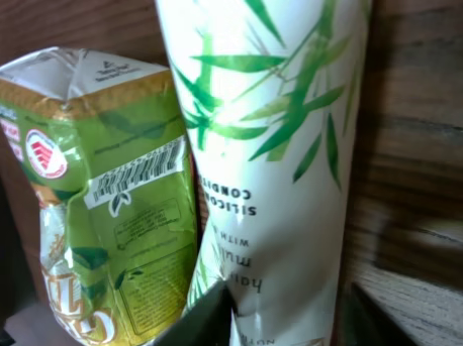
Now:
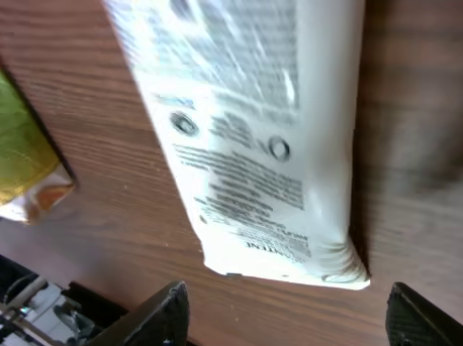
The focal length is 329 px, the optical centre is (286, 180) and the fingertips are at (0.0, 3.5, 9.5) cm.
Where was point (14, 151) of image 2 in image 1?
[166, 280]
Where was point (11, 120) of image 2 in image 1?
[178, 240]
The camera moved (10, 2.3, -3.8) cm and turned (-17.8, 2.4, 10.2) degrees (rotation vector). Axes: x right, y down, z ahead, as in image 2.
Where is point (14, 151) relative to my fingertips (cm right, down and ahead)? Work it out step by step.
In image 1: (166, 280)
Lens distortion: small
Without the rotation = (166, 280) rotated by (17.8, -2.4, -10.2) degrees = (167, 196)
Disparity in x = 167 - 14 = 153 px
Pixels from centre = 167 - 286 = -119 px
Depth = (focal length * move right - pixels from centre * move ahead) / disparity = (329 * 10 - (-119) * (-3.8)) / 153 = (3290 - 452.2) / 153 = 2837.8 / 153 = 18.5 cm
Right of the camera ~ -15.5 cm
Down from the camera ~ -1.6 cm
From the fingertips = (right, down, depth) - fingertips = (-15.5, -1.6, 18.5) - (0.0, 3.5, 9.5) = (-15.5, -5.1, 9.0) cm
Between the fingers? no
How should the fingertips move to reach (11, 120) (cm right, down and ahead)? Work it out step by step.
In image 1: (178, 240)
Lens distortion: small
Without the rotation = (178, 240) rotated by (17.8, -2.4, -10.2) degrees = (168, 157)
Disparity in x = 168 - 11 = 157 px
Pixels from centre = 168 - 286 = -118 px
Depth = (focal length * move right - pixels from centre * move ahead) / disparity = (329 * 10 - (-118) * (-3.8)) / 157 = (3290 - 448.4) / 157 = 2841.6 / 157 = 18.1 cm
Right of the camera ~ -15.3 cm
Down from the camera ~ -3.3 cm
From the fingertips = (right, down, depth) - fingertips = (-15.3, -3.3, 18.1) - (0.0, 3.5, 9.5) = (-15.3, -6.8, 8.6) cm
Between the fingers? no
